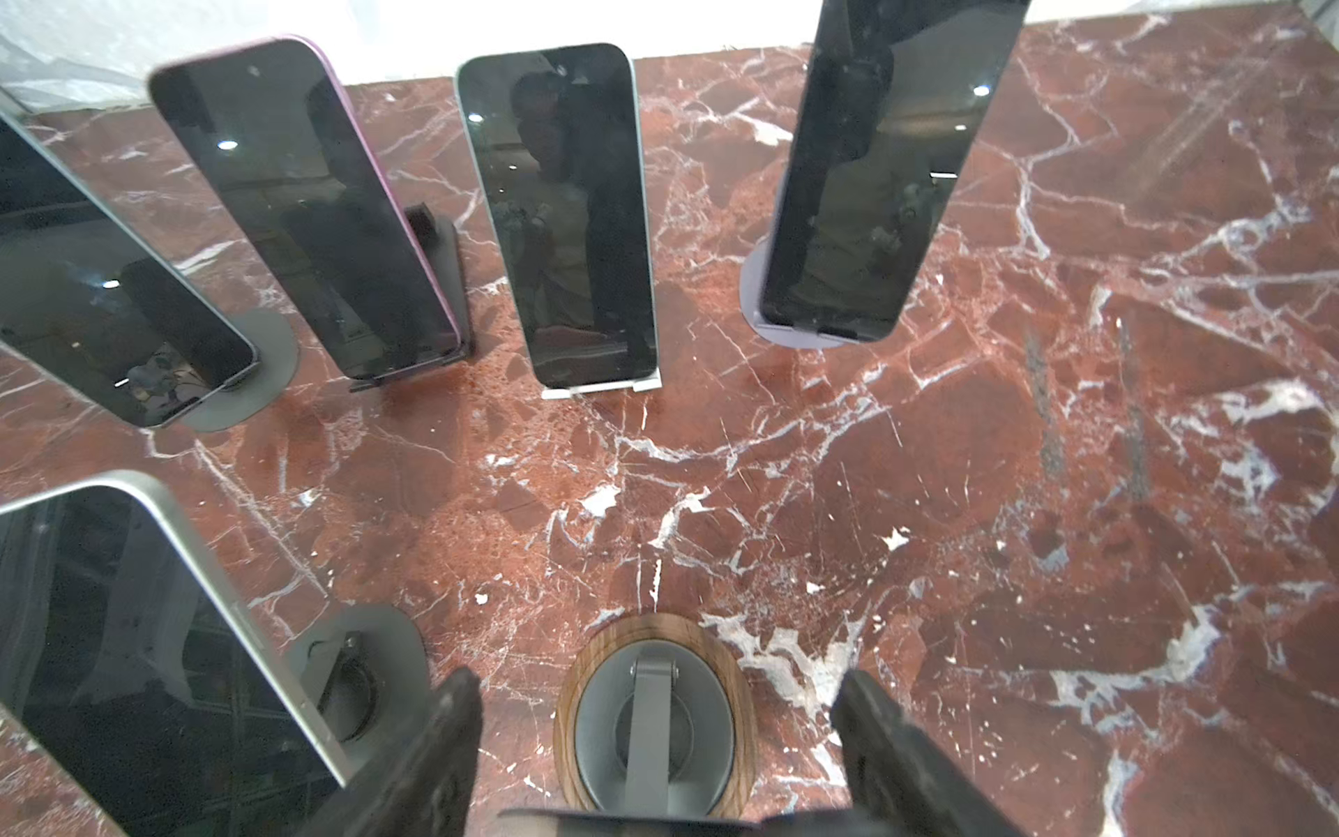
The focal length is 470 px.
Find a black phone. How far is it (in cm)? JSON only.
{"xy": [253, 106], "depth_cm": 20.0}
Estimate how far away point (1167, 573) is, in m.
0.231
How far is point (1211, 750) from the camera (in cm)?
20.4
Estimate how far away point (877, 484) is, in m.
0.257
